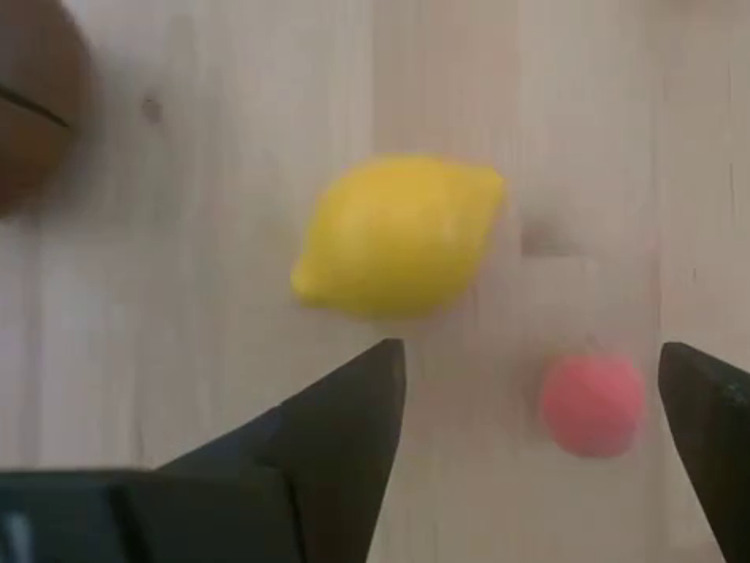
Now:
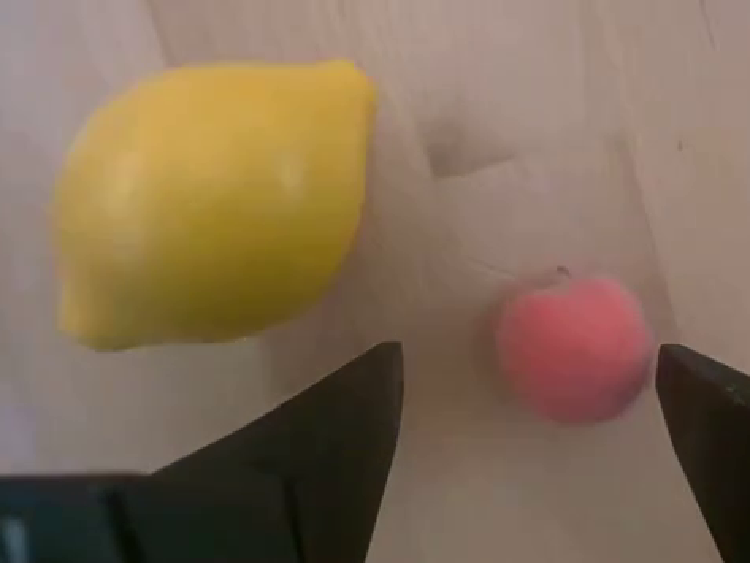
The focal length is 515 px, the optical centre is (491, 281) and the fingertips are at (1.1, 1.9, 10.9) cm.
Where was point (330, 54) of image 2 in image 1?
[480, 161]
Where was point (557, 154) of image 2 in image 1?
[610, 259]
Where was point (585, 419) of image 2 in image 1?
[594, 453]
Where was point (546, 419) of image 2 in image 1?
[565, 448]
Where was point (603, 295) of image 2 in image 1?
[618, 363]
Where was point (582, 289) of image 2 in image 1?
[605, 355]
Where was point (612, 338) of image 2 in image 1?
[625, 398]
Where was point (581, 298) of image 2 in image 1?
[605, 365]
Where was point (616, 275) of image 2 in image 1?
[630, 353]
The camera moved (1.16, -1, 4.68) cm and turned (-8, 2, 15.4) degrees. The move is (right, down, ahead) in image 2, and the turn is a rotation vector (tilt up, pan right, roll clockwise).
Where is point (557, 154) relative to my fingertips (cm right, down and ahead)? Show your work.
Match in image 1: (610, 259)
Lens distortion: small
Corrected for the turn = (610, 259) rotated by (8, -2, -15.4) degrees = (574, 158)
Shift in x = 574 − 557 = 17 px
Pixels from centre = 574 − 491 = 83 px
Depth = (focal length × move right − pixels from centre × move ahead) ÷ shift = (515 × 1.16 − 83 × 4.68) ÷ 17 = (597.4 − 388.44) ÷ 17 = 208.96 ÷ 17 = 12.3 cm
Right of the camera = (x − centre x) × depth ÷ focal length = (557 − 491) × 12.3 ÷ 515 = 1.6 cm
Down from the camera = (y − centre y) × depth ÷ focal length = (154 − 281) × 12.3 ÷ 515 = -3.0 cm
From the fingertips = (right, down, depth) − fingertips = (1.6, -3.0, 12.3) − (1.1, 1.9, 10.9) = (0.5, -4.9, 1.4) cm
Would closing now pinch that exact spot? no
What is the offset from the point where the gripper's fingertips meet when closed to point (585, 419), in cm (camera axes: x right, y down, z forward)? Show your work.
Match in image 1: (594, 453)
Lens distortion: small
Corrected for the turn = (594, 453) rotated by (8, -2, -15.4) degrees = (604, 347)
Shift in y = 347 − 419 = -72 px
Pixels from centre = 347 − 281 = 66 px
Depth = (focal length × move down − pixels from centre × move ahead) ÷ shift = (515 × (-1) − 66 × 4.68) ÷ (-72) = (-515 − 308.88) ÷ (-72) = -823.88 ÷ (-72) = 11.4 cm
Right of the camera = (x − centre x) × depth ÷ focal length = (585 − 491) × 11.4 ÷ 515 = 2.1 cm
Down from the camera = (y − centre y) × depth ÷ focal length = (419 − 281) × 11.4 ÷ 515 = 3.1 cm
From the fingertips = (right, down, depth) − fingertips = (2.1, 3.1, 11.4) − (1.1, 1.9, 10.9) = (1.0, 1.2, 0.5) cm
Would closing now pinch that exact spot? maybe
